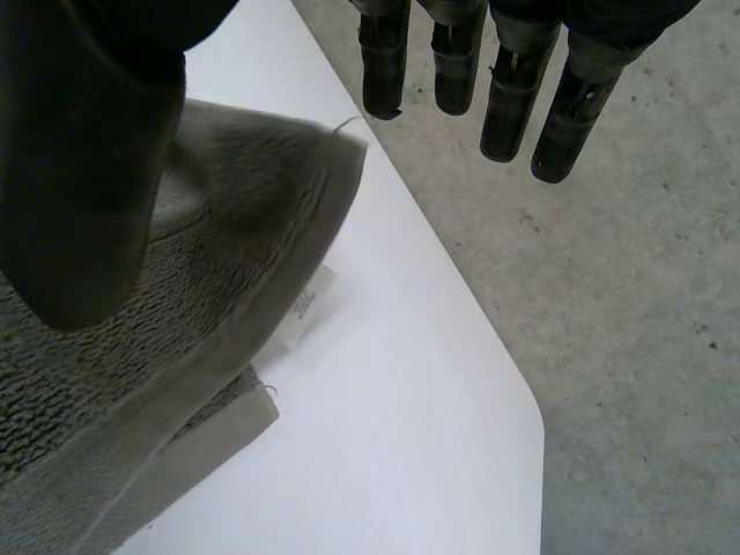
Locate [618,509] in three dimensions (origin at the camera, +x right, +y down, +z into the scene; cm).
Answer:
(34.0, 31.8, 60.8)

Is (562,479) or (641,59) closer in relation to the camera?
(641,59)

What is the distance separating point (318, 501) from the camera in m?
0.213

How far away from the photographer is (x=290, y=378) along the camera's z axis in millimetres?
237

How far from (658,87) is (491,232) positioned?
22.8 cm

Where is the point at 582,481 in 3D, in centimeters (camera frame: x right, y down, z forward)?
(29.5, 28.4, 61.6)

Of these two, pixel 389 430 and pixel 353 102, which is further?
pixel 353 102

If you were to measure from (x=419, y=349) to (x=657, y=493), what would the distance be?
44.8cm

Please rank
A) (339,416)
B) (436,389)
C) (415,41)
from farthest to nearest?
(415,41) > (436,389) > (339,416)

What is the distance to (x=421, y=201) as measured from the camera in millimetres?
590

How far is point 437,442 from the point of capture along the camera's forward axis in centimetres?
33.1

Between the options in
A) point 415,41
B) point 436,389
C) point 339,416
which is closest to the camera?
point 339,416

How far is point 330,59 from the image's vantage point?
585mm

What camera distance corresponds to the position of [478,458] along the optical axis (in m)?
0.375

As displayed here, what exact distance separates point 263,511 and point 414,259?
1.073 feet

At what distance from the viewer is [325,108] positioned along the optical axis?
49.8cm

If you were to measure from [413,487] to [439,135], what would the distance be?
0.418 metres

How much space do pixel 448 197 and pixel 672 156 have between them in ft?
0.802

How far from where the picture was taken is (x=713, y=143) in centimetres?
46.4

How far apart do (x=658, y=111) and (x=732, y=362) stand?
0.966 feet

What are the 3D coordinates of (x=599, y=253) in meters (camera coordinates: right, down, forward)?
(0.274, -0.023, 0.531)

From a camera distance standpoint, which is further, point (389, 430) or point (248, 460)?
point (389, 430)

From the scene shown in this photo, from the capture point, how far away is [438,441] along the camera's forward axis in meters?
0.333
